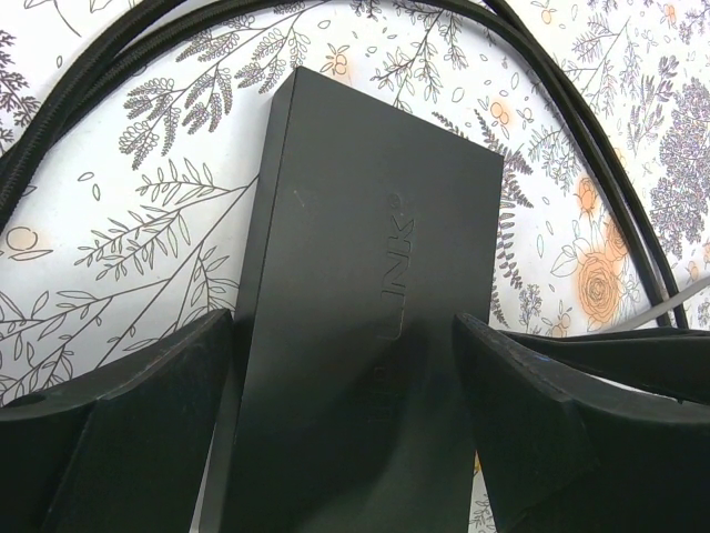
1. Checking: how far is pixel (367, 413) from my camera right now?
approximately 14.8 centimeters
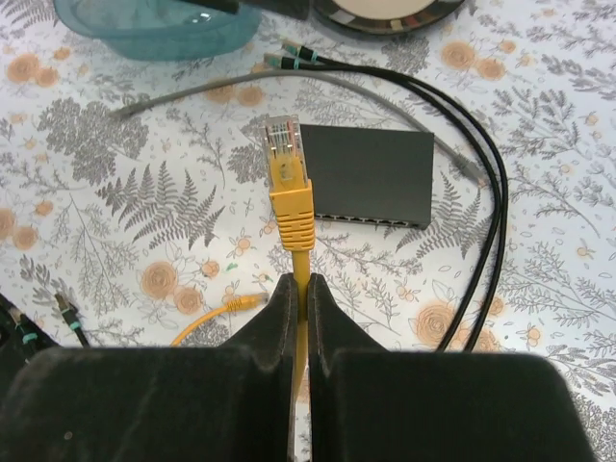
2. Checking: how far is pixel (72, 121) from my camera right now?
approximately 47.0 centimeters
